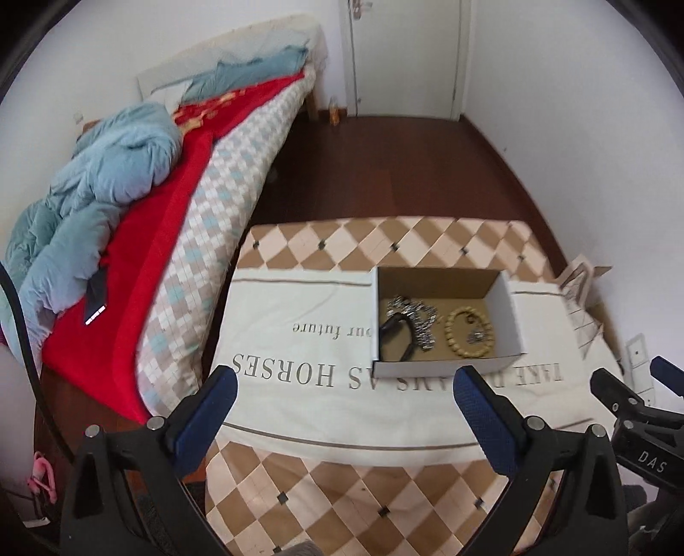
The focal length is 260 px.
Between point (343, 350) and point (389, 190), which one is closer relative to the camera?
point (343, 350)

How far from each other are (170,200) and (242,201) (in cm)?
17.3

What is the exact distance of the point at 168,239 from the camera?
42.2 centimetres

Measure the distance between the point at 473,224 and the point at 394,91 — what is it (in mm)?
1825

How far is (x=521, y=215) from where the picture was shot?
1095 mm

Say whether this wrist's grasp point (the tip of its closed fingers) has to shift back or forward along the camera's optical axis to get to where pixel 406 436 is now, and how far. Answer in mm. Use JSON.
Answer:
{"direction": "forward", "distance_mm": 140}

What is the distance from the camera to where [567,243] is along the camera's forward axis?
807mm

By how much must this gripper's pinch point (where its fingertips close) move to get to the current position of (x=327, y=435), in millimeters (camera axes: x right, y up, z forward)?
(-20, -137, 147)

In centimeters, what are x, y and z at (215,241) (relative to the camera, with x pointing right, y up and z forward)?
(-25.5, 9.7, 46.7)

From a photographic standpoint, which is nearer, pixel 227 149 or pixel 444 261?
pixel 444 261

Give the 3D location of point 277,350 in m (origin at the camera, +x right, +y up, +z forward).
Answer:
(-0.090, -0.081, 0.341)

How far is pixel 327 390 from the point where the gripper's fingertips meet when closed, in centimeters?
20.1

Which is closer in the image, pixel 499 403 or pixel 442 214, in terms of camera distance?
pixel 499 403

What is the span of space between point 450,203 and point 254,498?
129.0 cm

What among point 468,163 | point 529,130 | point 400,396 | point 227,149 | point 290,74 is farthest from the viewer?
point 468,163

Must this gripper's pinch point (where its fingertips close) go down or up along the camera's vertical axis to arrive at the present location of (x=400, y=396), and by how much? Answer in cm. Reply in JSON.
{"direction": "down", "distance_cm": 9.5}

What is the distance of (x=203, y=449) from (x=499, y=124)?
6.139ft

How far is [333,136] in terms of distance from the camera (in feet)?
5.173

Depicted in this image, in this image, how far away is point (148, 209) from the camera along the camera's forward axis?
1.575 feet

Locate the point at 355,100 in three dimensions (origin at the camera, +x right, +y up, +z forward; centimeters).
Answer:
(8.3, 149.8, 166.8)

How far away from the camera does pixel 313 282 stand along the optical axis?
1.299 ft

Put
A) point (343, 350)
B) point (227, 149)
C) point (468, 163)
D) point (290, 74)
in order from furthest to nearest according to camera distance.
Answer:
point (468, 163) > point (290, 74) > point (227, 149) > point (343, 350)

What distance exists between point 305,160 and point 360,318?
53.43 inches

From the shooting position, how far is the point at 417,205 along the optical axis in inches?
44.81

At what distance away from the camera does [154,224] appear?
438 millimetres

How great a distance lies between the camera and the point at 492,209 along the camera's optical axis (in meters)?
1.116

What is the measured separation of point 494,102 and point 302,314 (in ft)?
5.915
